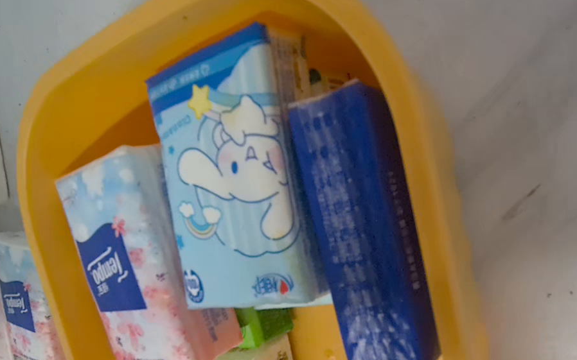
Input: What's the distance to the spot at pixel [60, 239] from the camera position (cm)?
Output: Approximately 18 centimetres
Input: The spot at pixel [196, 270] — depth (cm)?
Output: Approximately 14 centimetres
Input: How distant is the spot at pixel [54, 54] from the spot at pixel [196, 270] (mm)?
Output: Approximately 184 millimetres
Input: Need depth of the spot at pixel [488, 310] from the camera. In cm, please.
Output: Approximately 14 centimetres
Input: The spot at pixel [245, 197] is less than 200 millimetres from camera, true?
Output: Yes
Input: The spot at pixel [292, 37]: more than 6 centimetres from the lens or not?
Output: Yes
